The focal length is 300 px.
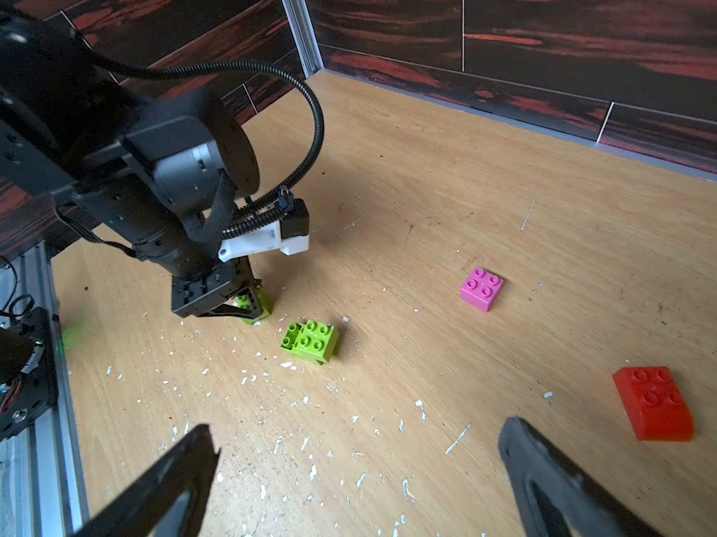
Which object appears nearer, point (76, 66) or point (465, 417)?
point (76, 66)

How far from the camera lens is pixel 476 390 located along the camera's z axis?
0.283 metres

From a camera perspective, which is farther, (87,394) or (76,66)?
(87,394)

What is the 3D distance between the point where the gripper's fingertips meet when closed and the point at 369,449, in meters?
0.208

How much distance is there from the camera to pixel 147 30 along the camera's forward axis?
0.573 metres

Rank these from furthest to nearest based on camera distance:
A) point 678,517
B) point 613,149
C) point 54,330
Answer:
point 54,330
point 613,149
point 678,517

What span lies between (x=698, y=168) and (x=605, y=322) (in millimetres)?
250

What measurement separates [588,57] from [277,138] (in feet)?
1.687

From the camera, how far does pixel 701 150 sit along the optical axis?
360mm

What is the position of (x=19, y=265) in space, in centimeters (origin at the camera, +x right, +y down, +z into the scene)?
(-68.7, -0.5, 59.0)

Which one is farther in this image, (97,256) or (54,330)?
(97,256)

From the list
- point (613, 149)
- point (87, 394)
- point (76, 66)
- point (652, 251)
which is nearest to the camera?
point (76, 66)

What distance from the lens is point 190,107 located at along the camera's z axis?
187mm

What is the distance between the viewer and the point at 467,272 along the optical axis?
35.2 centimetres

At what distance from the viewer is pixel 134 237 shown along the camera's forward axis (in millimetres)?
235

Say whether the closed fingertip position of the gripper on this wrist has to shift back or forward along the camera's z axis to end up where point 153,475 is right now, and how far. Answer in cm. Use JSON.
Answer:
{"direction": "back", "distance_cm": 2.0}

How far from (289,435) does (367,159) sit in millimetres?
402

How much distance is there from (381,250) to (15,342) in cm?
50.9

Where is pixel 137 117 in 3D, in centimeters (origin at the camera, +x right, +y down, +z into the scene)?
(-14.9, -9.5, 19.8)

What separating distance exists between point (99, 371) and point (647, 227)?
0.685 meters

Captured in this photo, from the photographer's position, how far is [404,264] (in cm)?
37.7

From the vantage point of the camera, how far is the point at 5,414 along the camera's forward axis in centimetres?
37.6

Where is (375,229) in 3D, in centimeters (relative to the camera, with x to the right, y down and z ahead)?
(2.3, -5.1, 42.1)

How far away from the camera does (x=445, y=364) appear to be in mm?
302

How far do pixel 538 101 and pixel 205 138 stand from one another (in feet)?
1.572

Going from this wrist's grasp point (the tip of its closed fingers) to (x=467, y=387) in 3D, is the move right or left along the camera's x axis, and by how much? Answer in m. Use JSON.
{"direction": "right", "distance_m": 0.104}

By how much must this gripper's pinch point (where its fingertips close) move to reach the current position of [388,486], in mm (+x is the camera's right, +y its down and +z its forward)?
(27, 123, 162)
